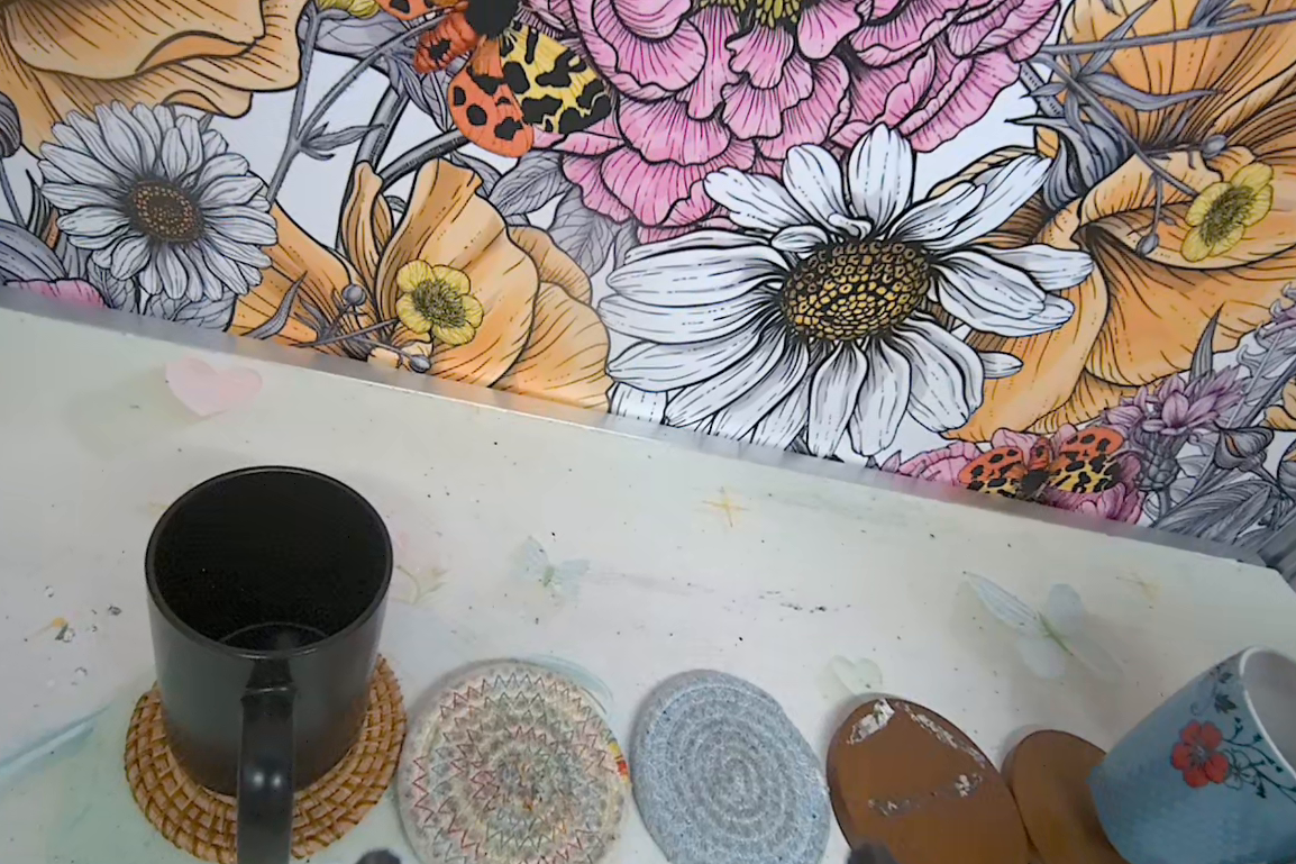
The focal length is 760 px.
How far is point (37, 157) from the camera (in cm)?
44.0
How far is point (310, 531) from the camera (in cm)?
30.8
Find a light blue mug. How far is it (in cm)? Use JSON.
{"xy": [1250, 775], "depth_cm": 32.2}
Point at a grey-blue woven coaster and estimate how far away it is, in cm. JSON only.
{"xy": [726, 771], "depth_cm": 37.8}
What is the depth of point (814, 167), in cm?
47.7
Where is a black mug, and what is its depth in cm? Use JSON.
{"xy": [268, 551], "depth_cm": 31.0}
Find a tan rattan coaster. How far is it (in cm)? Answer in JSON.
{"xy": [194, 817], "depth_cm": 29.2}
